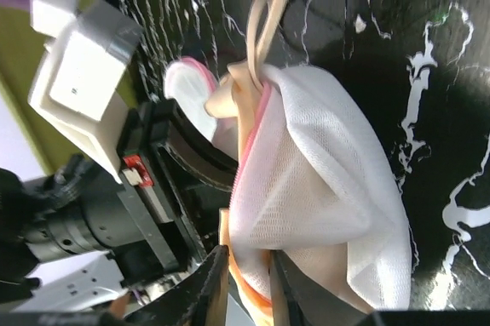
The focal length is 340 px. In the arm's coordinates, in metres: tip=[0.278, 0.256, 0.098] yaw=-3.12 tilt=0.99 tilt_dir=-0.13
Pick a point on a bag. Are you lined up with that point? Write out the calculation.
Bag: pixel (314, 196)
Going straight down, the gripper lands at: (247, 251)
Gap right in the image ≈ 0.010 m
Gap up in the image ≈ 0.025 m
Image right, in the arm's axes = (cos(yaw), sin(yaw)) = (cos(-3.12), sin(-3.12)) = (-1.000, -0.022)
Image up, in the arm's axes = (-sin(yaw), cos(yaw)) = (0.022, -1.000)
Move = gap right × image right + gap up × image up = 0.010 × (-1.000, -0.022) + 0.025 × (0.022, -1.000) = (-0.009, -0.025) m
Goal = tip + move = (0.278, 0.256) + (-0.009, -0.025) = (0.269, 0.231) m
Distance to move = √((-0.009)² + (-0.025)²) = 0.027 m
Lined up (within 0.02 m)? 0.027 ≥ 0.02, so no
